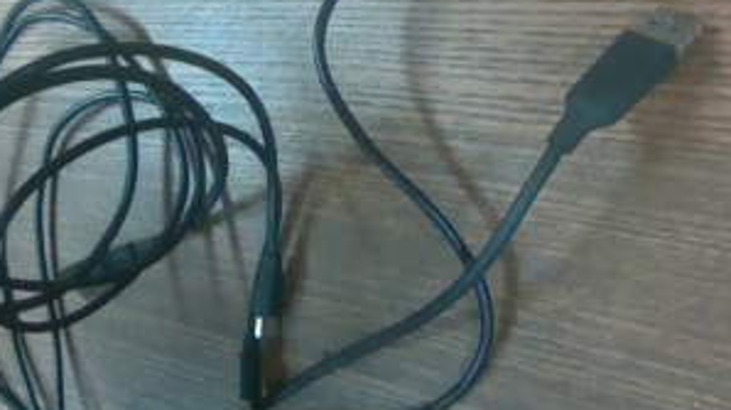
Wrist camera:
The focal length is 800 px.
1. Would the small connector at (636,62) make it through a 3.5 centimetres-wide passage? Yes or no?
Yes
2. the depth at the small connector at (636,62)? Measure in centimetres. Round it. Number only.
20
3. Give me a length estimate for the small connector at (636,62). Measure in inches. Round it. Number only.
2
